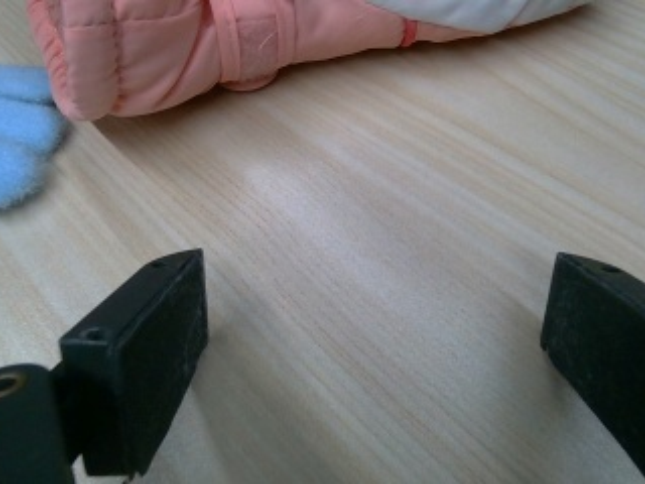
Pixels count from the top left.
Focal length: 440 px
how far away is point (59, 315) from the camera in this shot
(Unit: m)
Approximately 0.107 m.
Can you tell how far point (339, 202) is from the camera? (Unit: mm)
Approximately 122 mm.
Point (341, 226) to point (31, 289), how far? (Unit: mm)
Approximately 80 mm.
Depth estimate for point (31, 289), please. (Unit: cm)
Approximately 11.1 cm.
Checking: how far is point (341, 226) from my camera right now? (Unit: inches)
Approximately 4.6 in.
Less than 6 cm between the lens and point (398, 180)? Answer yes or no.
No.
